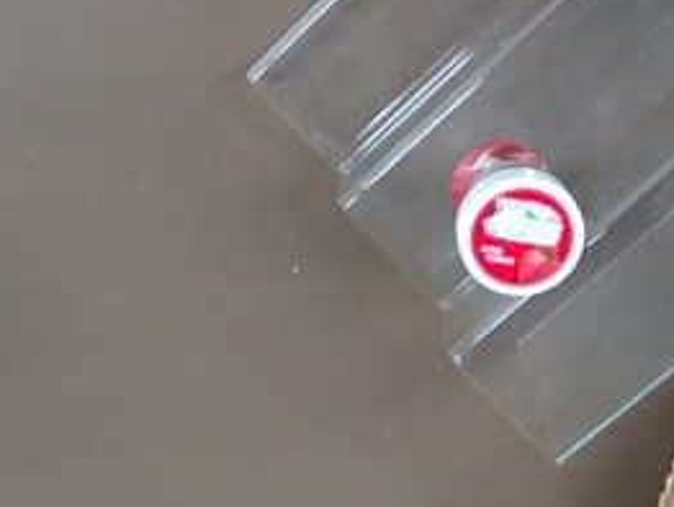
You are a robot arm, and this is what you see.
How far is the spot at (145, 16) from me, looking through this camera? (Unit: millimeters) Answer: 583 millimeters
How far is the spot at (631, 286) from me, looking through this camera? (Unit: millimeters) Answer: 554 millimeters
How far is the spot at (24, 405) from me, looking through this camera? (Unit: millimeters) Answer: 663 millimeters
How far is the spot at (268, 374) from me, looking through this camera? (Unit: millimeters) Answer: 645 millimeters
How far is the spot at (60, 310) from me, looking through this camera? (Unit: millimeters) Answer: 642 millimeters
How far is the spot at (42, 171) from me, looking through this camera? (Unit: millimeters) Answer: 615 millimeters
